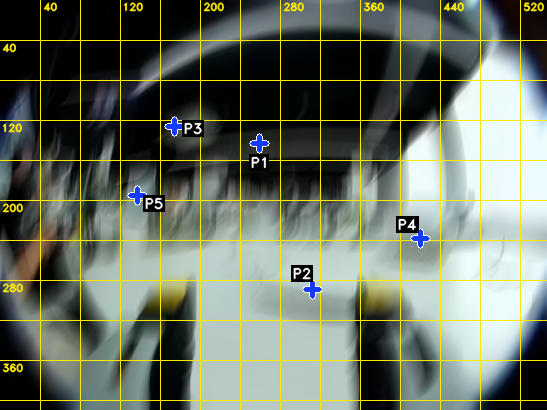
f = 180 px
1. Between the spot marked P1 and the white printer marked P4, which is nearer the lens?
white printer marked P4
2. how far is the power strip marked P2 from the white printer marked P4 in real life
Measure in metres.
0.70
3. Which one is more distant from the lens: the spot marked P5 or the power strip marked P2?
spot marked P5
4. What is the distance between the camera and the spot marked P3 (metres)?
2.93
